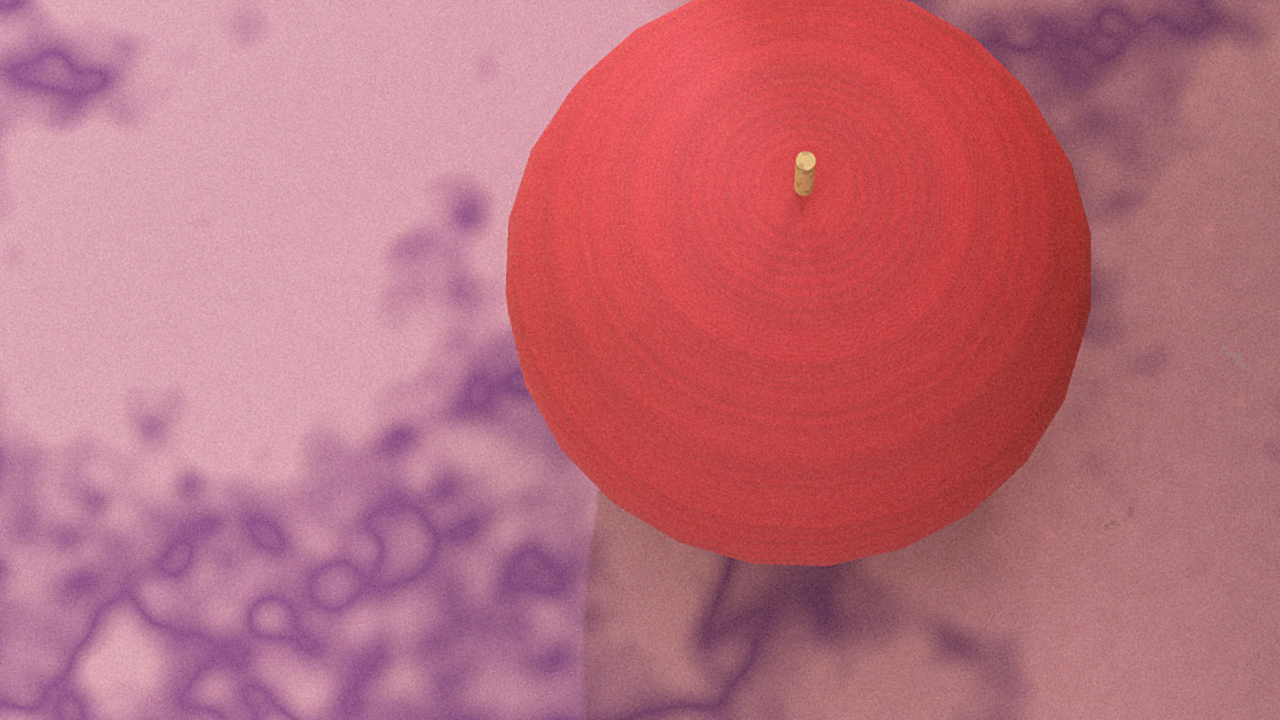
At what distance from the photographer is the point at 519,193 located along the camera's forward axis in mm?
634

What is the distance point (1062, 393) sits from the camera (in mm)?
630

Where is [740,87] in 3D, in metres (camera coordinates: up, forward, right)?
(0.036, 0.610, 0.013)

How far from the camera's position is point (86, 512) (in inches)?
26.31

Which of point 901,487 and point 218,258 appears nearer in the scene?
point 901,487

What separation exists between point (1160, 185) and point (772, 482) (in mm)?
101

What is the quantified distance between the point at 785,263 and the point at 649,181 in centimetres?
2.2

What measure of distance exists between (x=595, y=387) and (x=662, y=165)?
0.031 metres

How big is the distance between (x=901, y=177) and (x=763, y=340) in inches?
1.10

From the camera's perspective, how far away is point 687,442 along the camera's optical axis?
0.610 m

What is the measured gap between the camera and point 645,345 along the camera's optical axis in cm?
60.7

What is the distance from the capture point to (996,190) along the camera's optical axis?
610 millimetres

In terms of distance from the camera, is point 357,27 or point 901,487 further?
point 357,27

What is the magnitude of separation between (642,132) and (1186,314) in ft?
0.340

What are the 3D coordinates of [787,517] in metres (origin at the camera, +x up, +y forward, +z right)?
(-0.021, 0.616, 0.019)

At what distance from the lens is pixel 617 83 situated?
0.621m

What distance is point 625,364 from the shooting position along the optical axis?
609mm

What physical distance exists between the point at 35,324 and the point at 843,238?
0.137 metres

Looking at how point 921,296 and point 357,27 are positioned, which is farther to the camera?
point 357,27

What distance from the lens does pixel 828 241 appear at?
602 mm

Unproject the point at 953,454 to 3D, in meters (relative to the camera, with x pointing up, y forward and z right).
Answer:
(-0.012, 0.614, 0.041)
